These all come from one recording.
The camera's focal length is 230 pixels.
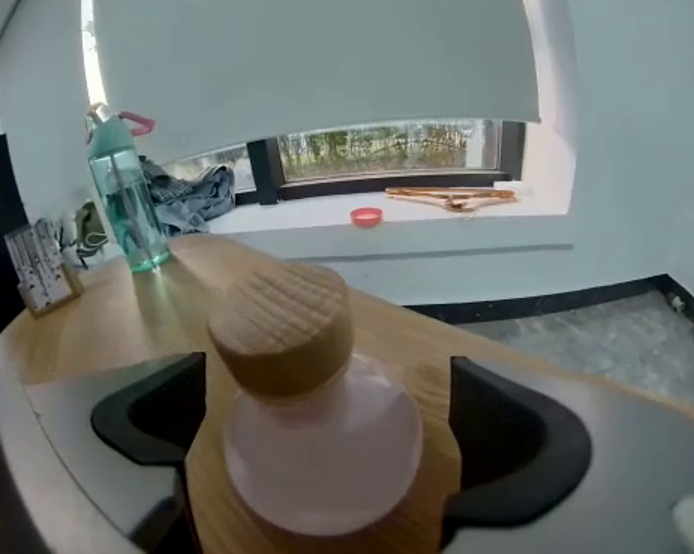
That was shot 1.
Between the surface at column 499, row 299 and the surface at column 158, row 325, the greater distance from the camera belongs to the surface at column 499, row 299.
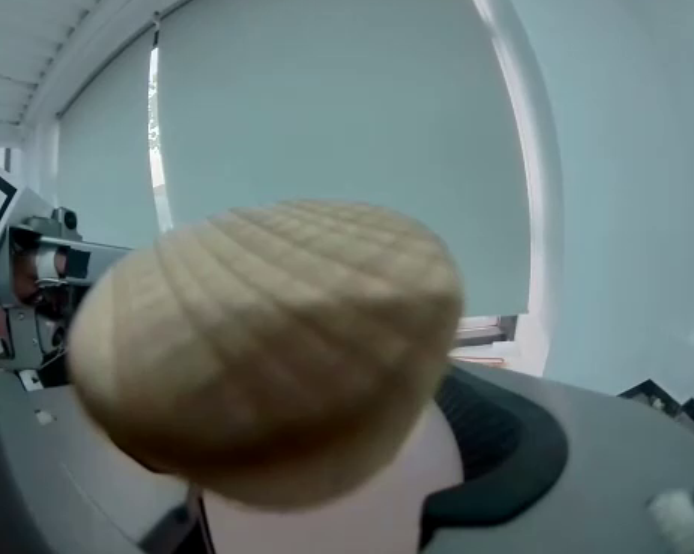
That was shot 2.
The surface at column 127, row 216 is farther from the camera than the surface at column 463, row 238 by 247 mm.
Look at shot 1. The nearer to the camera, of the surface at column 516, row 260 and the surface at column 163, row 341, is the surface at column 163, row 341.
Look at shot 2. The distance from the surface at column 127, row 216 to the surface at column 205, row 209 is 705 mm.
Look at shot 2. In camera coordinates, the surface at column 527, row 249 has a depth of 743 mm.
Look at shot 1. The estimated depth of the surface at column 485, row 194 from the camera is 612 mm.
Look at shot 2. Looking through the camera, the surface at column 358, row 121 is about 727 mm away.
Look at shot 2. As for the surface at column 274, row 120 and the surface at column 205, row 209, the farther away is the surface at column 205, row 209.
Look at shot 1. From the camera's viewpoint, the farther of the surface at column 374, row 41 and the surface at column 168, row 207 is the surface at column 168, row 207.
